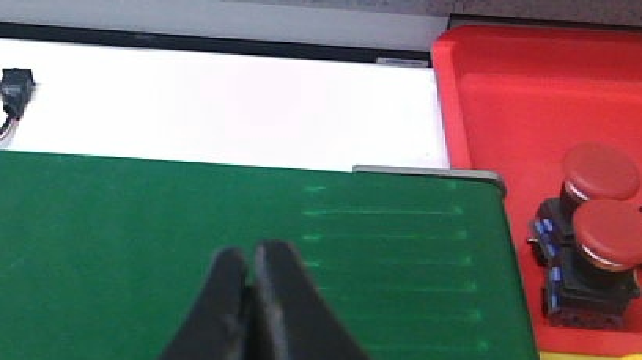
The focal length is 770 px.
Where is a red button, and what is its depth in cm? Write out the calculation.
Pixel: (616, 238)
Endpoints: (615, 202), (615, 271)
Apparent size = 271 - 202 = 69 px
Physical size: about 3.5 cm
Distance = focal length * physical size / apparent size = 770 * 3.5 / 69 = 39.1 cm
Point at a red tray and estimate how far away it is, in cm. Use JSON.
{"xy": [524, 93], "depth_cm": 55.4}
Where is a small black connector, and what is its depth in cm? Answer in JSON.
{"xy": [18, 85], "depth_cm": 53.4}
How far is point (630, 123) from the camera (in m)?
0.534
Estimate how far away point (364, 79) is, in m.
0.565
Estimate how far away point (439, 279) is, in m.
0.358
